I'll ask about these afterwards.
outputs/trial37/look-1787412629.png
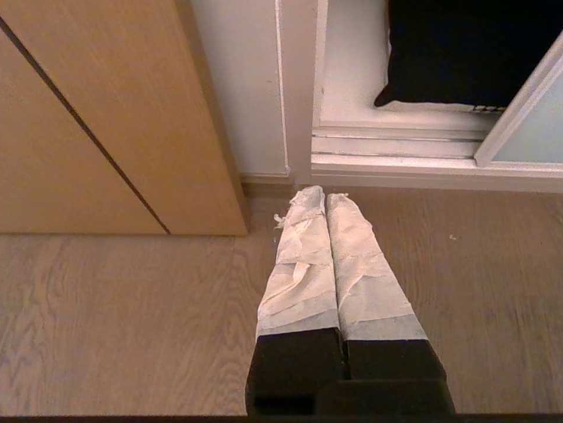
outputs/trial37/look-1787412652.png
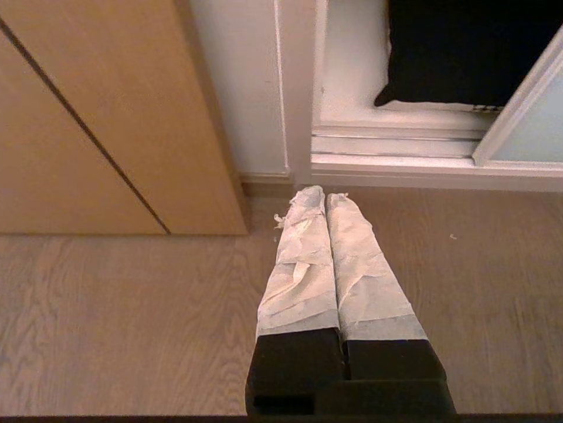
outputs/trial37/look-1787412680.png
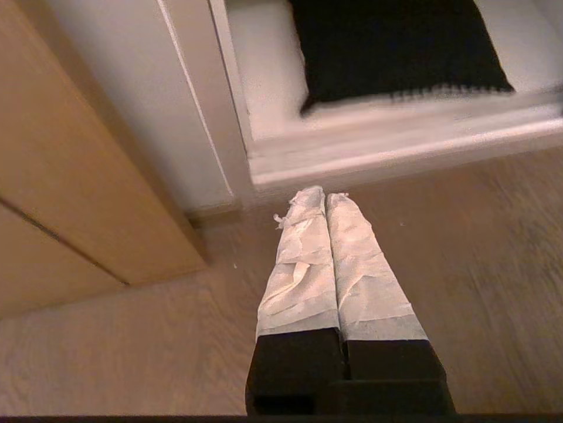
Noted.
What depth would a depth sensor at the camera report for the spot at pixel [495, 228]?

77 centimetres

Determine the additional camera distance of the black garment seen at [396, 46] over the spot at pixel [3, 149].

45 centimetres

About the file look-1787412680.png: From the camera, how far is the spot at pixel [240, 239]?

79 centimetres

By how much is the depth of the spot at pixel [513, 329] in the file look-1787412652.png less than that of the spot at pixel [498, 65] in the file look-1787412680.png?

10 centimetres

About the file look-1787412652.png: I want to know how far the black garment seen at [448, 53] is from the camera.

75 centimetres

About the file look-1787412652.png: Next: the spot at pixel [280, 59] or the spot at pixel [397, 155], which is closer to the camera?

the spot at pixel [280, 59]

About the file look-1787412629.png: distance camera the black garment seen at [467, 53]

75 centimetres

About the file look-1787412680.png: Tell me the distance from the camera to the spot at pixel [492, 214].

79 centimetres

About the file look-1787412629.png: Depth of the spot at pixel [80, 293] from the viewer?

73 centimetres

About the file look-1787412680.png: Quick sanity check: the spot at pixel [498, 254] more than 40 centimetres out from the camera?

yep

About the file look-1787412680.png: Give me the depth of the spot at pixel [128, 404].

66 centimetres

